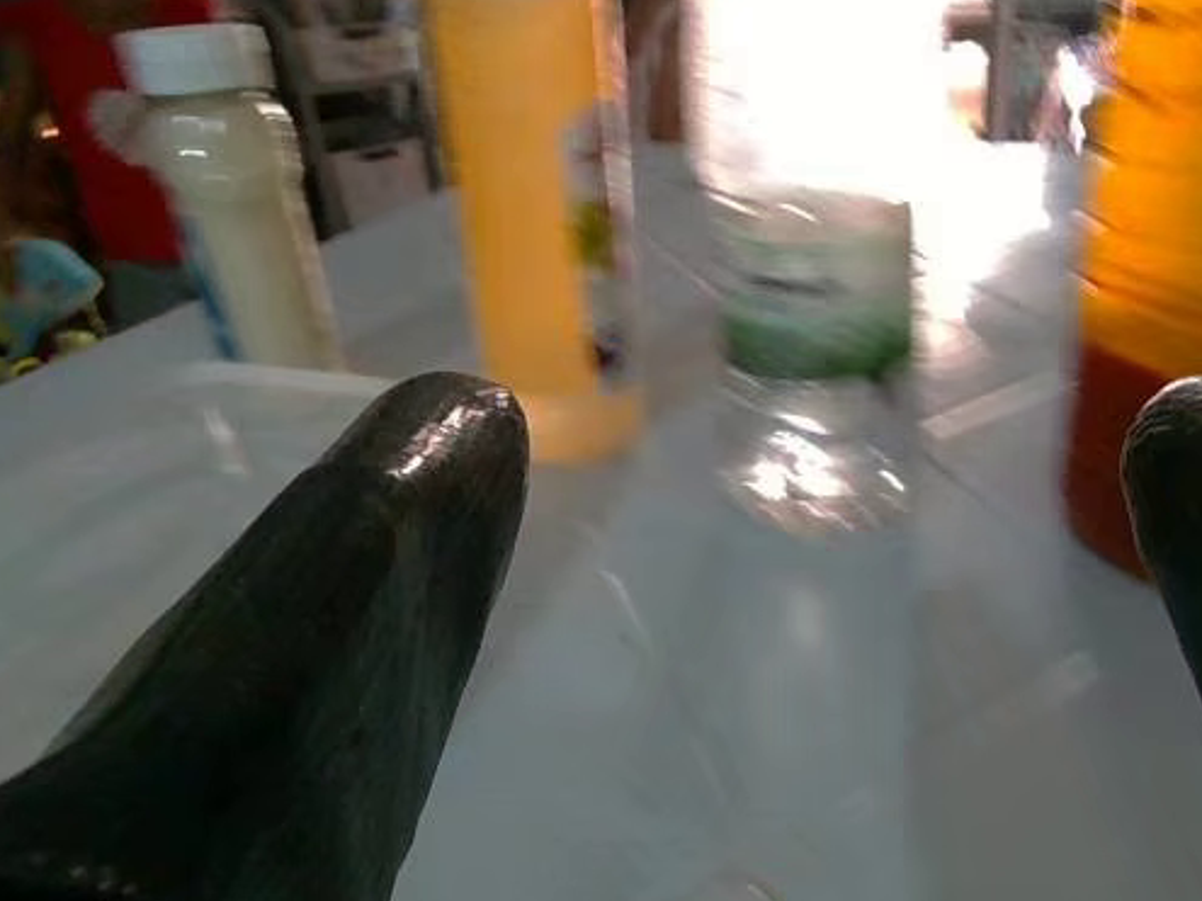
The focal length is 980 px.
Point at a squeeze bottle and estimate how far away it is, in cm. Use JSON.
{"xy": [518, 6], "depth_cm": 24.9}
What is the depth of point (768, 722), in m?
0.212
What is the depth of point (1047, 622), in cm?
23.9
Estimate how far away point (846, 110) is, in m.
0.212
